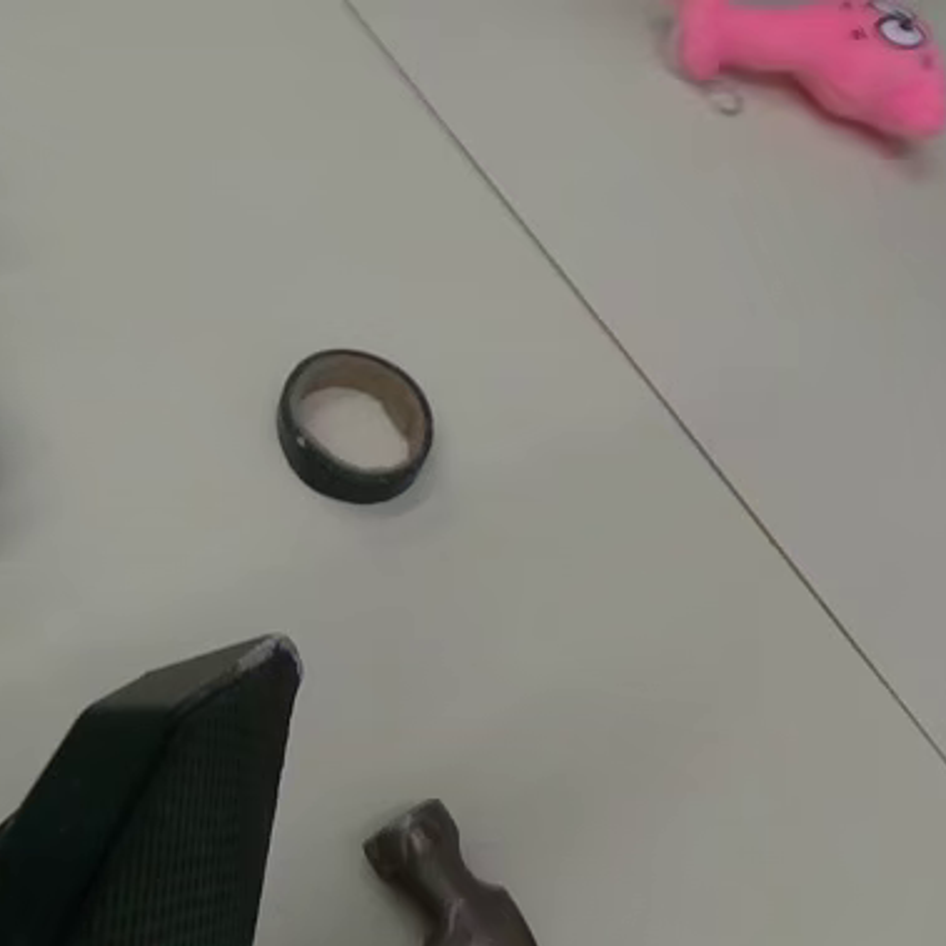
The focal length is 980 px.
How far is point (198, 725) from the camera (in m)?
0.075
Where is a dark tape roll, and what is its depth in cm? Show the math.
Location: (335, 368)
Edge pixels: (281, 403), (428, 451)
Apparent span = √((428 - 281)² + (451 - 403)²) = 155 px
Real span ≈ 4.0 cm
Distance = focal length × real span / apparent span = 980 × 4.0 / 155 = 25.3 cm
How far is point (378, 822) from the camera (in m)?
0.222
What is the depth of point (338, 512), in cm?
25.4
